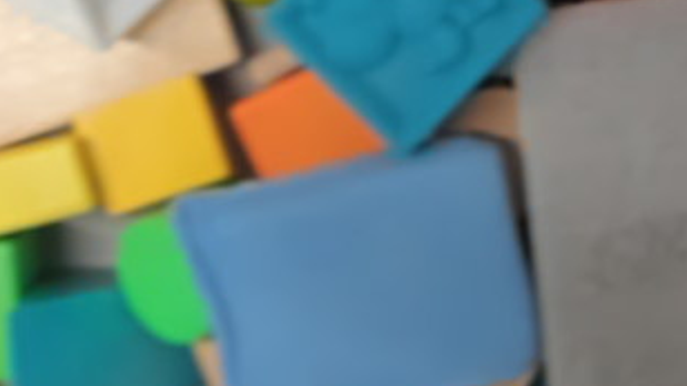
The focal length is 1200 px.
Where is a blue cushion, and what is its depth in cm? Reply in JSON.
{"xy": [366, 286], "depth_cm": 31.7}
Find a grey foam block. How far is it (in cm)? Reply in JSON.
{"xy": [618, 79], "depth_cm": 30.7}
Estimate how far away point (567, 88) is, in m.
0.310
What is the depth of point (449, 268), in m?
0.322
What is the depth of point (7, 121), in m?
0.357
